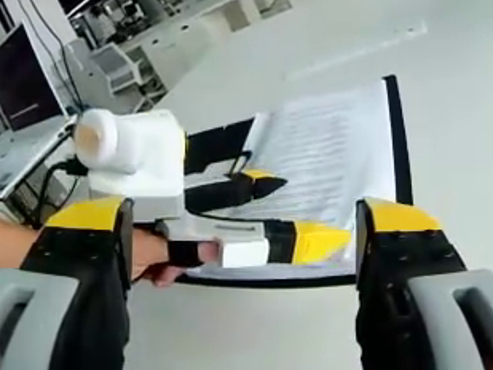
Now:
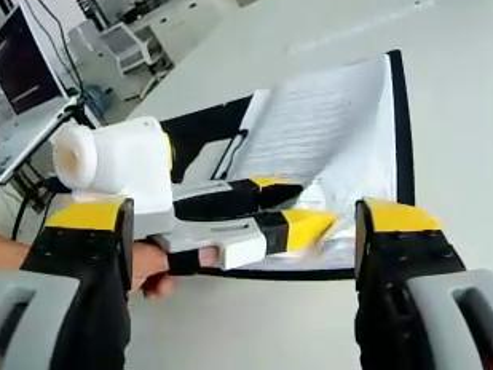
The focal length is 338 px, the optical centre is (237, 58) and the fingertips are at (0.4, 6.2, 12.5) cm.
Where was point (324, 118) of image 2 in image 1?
[324, 139]
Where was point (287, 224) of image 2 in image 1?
[296, 233]
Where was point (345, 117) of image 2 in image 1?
[344, 138]
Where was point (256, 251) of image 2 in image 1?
[257, 254]
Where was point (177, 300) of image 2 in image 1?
[179, 306]
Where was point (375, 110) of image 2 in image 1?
[373, 131]
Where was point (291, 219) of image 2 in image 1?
[299, 229]
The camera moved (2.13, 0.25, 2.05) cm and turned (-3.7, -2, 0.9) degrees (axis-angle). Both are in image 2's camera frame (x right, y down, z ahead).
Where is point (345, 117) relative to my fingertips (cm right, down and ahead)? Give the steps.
Match in image 1: (344, 138)
Lens distortion: too large to triangulate
Estimated depth ≈ 35.5 cm
Right of the camera ≈ 11.9 cm
Down from the camera ≈ 6.5 cm
From the fingertips = (right, down, depth) - fingertips = (11.9, 6.5, 35.5) - (0.4, 6.2, 12.5) = (11.5, 0.3, 23.0) cm
Between the fingers? no
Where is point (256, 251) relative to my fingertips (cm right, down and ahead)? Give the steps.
Match in image 1: (257, 254)
Lens distortion: too large to triangulate
Estimated depth ≈ 19.7 cm
Right of the camera ≈ 1.2 cm
Down from the camera ≈ 12.7 cm
From the fingertips = (right, down, depth) - fingertips = (1.2, 12.7, 19.7) - (0.4, 6.2, 12.5) = (0.8, 6.5, 7.2) cm
Between the fingers? no
